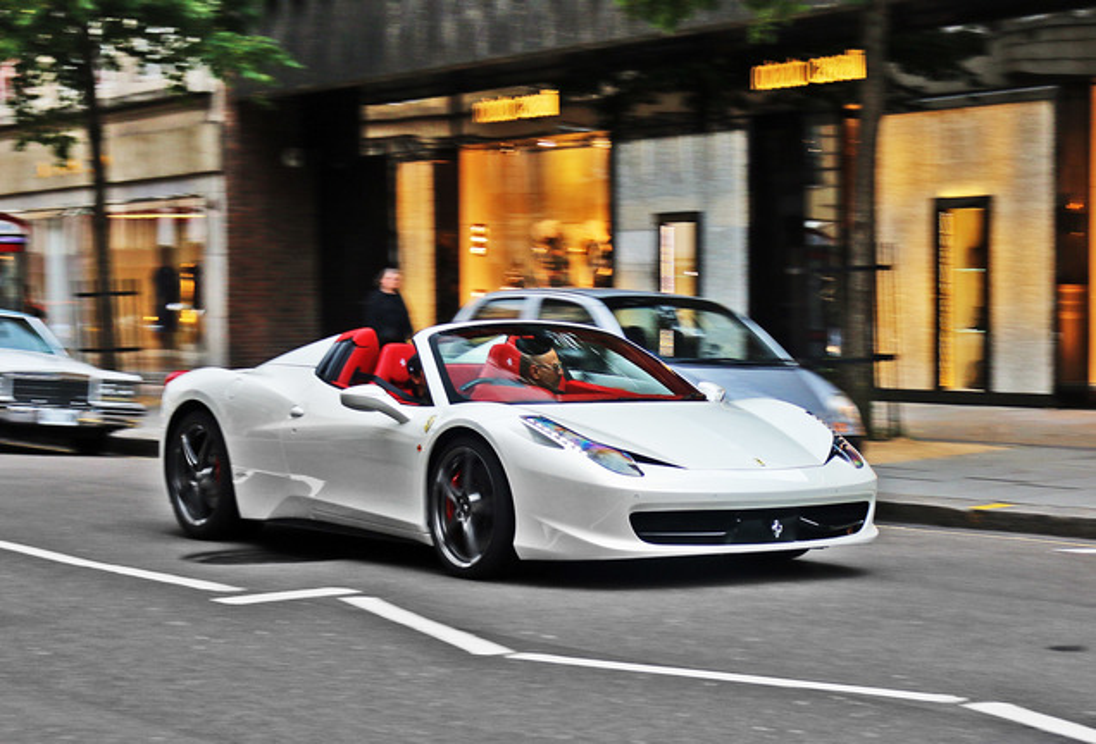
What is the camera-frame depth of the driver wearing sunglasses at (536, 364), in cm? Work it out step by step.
Edges: (541, 334), (541, 388)
True size parallel to the image plane ≈ 25.6 cm
Size in the image = 388 − 334 = 54 px
Focal length ≈ 1690 px
Depth = focal length × true size ÷ size in the image = 1690 × 25.6 ÷ 54 = 801.2 cm
